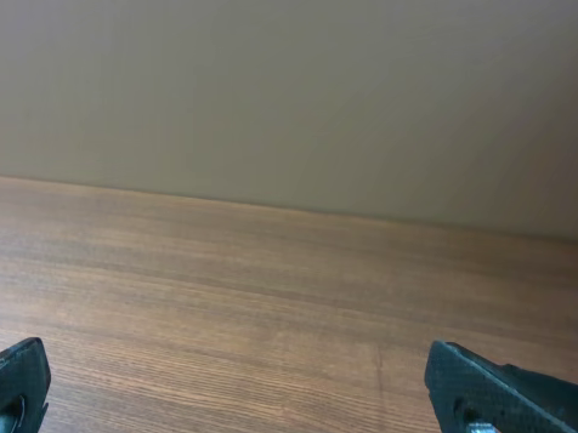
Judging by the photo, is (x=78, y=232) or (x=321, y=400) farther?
(x=78, y=232)

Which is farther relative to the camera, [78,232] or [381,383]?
[78,232]

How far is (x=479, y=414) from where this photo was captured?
8.2cm

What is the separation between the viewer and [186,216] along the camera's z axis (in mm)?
577

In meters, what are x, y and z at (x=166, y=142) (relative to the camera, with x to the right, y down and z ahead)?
(-0.192, -0.116, 0.602)

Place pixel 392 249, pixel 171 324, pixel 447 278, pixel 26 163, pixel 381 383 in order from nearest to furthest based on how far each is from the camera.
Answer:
pixel 381 383
pixel 171 324
pixel 447 278
pixel 392 249
pixel 26 163

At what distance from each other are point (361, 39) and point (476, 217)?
317mm

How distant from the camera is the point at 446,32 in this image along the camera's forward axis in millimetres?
512

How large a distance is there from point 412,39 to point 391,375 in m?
0.407

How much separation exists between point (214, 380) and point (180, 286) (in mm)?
134

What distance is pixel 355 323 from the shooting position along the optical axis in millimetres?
404

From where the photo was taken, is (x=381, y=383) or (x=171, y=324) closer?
(x=381, y=383)

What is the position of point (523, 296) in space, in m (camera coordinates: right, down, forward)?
(0.267, 0.092, 0.481)

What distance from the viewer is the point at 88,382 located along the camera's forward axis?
0.973ft

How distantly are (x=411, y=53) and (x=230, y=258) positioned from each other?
1.155ft

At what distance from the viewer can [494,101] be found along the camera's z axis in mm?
549

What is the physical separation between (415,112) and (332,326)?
1.082 ft

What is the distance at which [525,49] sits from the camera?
0.518 meters

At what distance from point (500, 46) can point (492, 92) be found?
56 millimetres

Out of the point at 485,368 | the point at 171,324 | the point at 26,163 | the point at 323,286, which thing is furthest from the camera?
the point at 26,163

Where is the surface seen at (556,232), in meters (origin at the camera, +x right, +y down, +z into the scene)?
(0.396, 0.024, 0.630)

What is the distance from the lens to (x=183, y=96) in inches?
22.35

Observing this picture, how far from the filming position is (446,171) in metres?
0.597
